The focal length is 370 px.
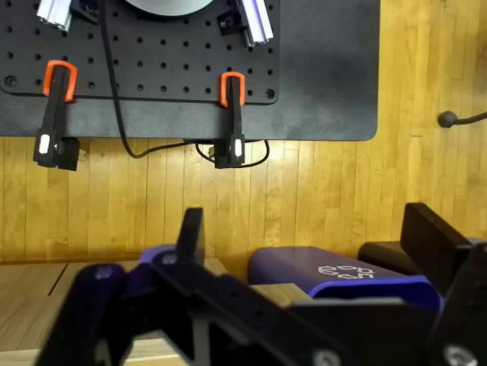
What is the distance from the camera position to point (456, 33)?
1.492m

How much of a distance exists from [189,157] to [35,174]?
459mm

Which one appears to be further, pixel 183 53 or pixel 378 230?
pixel 378 230

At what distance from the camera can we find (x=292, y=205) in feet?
4.346

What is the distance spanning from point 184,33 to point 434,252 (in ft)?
1.210

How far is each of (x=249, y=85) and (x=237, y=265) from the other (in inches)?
36.43

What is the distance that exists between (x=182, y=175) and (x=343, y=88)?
79.5 cm

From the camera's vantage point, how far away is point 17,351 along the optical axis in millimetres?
373

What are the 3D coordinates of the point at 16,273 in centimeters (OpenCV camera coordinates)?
(-58.1, 23.0, 93.4)

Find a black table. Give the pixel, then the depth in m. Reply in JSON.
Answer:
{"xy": [327, 66], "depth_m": 0.482}

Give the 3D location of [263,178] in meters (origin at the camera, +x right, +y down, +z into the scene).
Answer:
(0.067, -0.017, 1.288)

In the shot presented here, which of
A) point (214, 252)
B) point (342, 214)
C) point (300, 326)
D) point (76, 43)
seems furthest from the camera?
point (342, 214)

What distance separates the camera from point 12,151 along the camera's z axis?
41.71 inches

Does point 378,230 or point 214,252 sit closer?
point 214,252

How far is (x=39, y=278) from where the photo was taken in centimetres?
90.6

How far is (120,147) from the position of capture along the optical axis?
1.145 m

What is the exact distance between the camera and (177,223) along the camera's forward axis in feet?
3.970

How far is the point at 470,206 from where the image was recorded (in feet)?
5.112
